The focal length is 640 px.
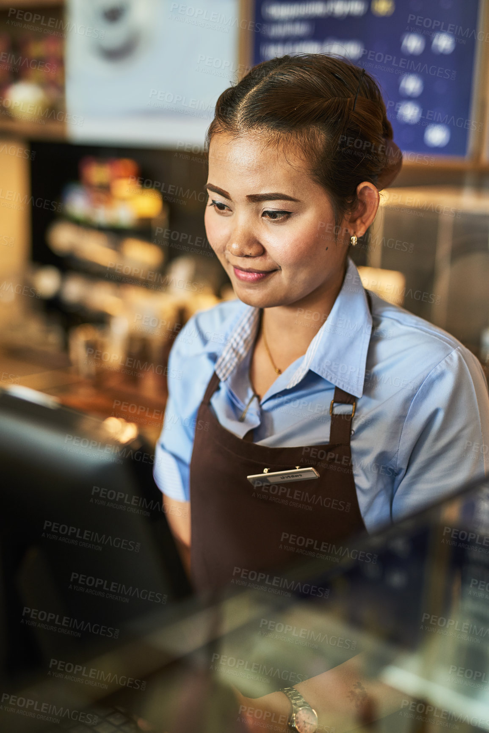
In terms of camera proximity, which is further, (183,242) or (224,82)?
(183,242)

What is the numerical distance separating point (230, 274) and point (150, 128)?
170 centimetres

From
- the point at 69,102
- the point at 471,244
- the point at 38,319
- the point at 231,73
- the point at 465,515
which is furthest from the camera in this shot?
the point at 38,319

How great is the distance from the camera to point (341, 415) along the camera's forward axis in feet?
2.80

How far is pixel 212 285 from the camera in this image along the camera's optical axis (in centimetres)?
258

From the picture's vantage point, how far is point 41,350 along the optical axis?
9.34 feet

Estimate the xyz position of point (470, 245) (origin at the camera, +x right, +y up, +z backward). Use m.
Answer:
(0.57, 0.30, -1.60)

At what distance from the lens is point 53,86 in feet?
8.96

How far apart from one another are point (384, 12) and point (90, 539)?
1578 millimetres

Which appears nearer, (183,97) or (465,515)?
(465,515)

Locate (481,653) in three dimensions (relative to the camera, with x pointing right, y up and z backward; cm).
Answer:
(21, -25, -57)

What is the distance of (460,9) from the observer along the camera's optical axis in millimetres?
1587

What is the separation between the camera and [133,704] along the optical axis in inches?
21.0

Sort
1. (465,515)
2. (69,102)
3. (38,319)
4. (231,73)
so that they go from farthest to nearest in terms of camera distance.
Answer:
(38,319)
(69,102)
(231,73)
(465,515)

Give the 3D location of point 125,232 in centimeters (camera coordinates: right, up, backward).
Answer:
(-54, 60, -287)

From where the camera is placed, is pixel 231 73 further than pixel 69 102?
No

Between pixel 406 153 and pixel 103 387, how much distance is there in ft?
4.57

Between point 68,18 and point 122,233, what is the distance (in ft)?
2.82

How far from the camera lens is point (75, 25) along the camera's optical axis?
240 centimetres

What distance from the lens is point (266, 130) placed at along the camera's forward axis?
0.71 meters

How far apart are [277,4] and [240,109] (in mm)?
1444

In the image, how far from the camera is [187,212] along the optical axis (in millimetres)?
2707

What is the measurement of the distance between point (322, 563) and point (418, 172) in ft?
4.86
